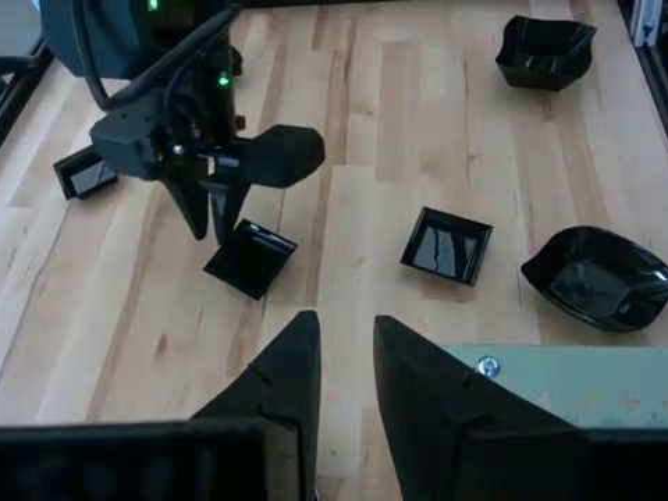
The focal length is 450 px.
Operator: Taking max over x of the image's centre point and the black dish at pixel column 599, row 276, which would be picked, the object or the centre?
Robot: the object
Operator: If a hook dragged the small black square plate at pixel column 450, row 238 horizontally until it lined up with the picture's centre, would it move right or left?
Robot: left
